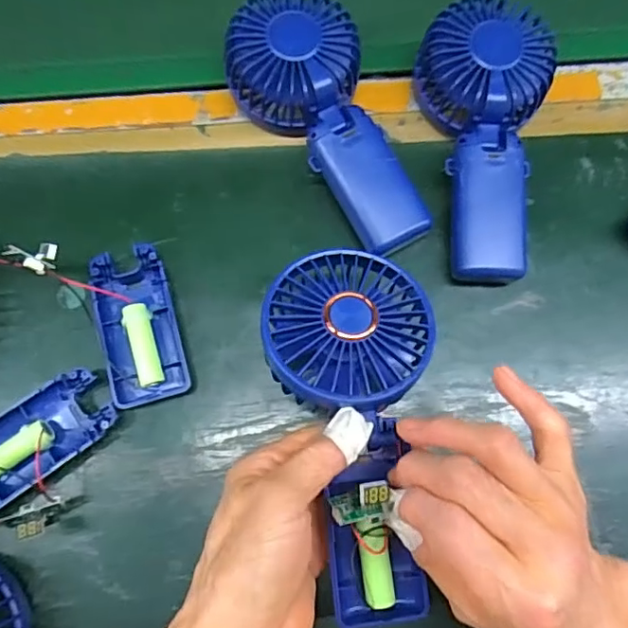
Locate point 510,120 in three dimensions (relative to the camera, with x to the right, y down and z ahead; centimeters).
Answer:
(12.1, -11.9, 33.8)

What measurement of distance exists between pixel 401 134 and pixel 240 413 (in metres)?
0.210

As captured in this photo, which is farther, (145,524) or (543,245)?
(543,245)

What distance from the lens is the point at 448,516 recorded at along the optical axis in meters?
0.216

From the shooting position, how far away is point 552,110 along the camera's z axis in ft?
1.240

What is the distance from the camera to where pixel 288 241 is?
0.356 meters

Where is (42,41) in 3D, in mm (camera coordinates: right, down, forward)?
(-377, -379, 776)

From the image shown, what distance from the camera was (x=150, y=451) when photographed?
322 mm

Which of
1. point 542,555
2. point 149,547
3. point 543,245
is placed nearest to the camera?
point 542,555

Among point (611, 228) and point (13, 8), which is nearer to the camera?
point (611, 228)

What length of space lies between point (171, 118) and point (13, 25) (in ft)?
1.768

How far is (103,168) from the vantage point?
36.6cm

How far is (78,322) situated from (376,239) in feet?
0.621

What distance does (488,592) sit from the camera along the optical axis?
0.206 metres

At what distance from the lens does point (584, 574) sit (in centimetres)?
21.8

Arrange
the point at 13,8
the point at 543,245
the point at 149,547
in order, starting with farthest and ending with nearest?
1. the point at 13,8
2. the point at 543,245
3. the point at 149,547

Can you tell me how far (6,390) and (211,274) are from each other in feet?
0.462

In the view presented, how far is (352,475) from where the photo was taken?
264 mm

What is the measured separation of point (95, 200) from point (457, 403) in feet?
0.860

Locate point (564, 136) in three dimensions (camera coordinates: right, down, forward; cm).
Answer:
(16.9, -12.0, 37.1)

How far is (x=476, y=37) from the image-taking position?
1.103 feet

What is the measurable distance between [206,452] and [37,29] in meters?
0.721
